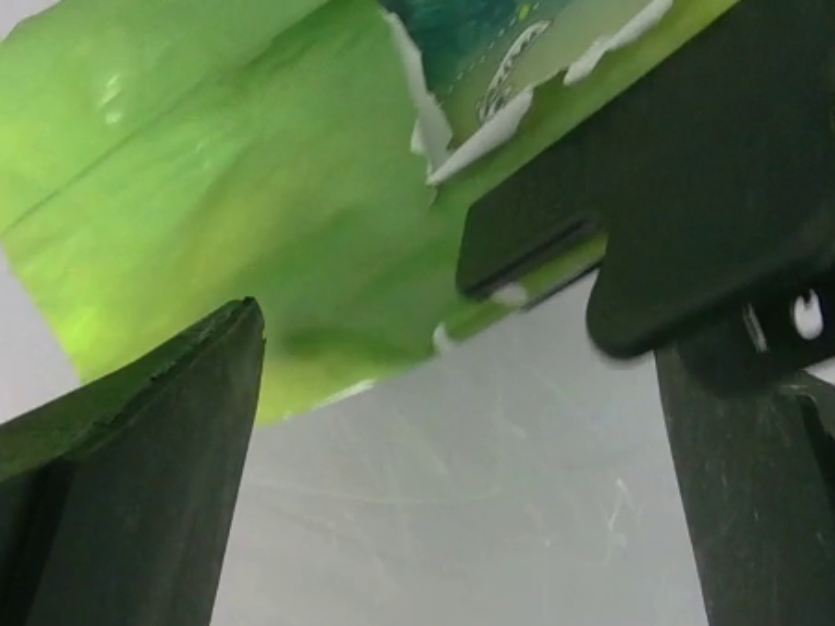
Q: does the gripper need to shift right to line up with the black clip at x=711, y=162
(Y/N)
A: Y.
